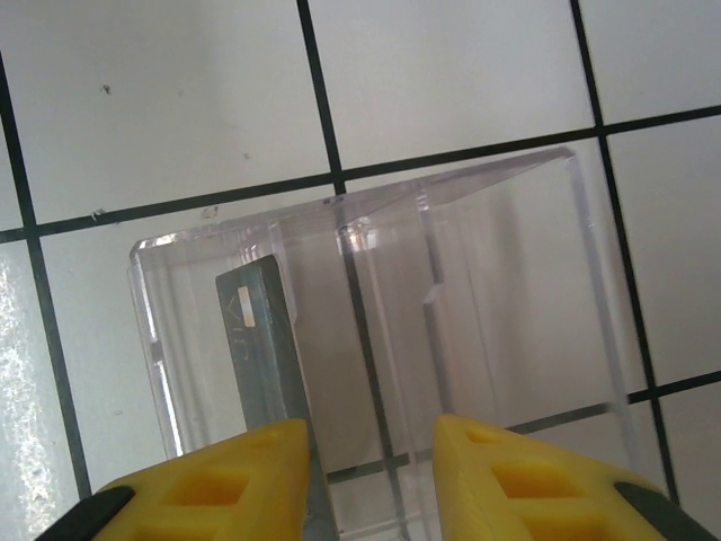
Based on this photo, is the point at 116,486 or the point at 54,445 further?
the point at 54,445

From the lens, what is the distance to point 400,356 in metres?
0.153

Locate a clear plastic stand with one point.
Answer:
(507, 283)

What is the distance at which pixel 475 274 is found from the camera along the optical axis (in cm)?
15.7

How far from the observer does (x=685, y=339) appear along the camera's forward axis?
0.547 feet

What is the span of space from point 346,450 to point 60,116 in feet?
0.474

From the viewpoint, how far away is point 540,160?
16.0 centimetres

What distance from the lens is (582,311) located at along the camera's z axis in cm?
16.2

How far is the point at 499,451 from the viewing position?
72 mm

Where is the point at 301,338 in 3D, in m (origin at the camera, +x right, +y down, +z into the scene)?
(-0.020, 0.021, 0.150)

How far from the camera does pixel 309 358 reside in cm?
15.0

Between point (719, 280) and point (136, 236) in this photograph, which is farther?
point (719, 280)

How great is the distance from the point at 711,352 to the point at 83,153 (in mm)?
235

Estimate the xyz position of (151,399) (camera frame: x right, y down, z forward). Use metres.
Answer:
(-0.068, 0.040, 0.144)

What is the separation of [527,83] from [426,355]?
0.105 meters

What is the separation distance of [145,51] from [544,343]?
0.557 feet

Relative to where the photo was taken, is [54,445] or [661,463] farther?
[661,463]

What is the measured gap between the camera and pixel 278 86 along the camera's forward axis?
0.495 ft
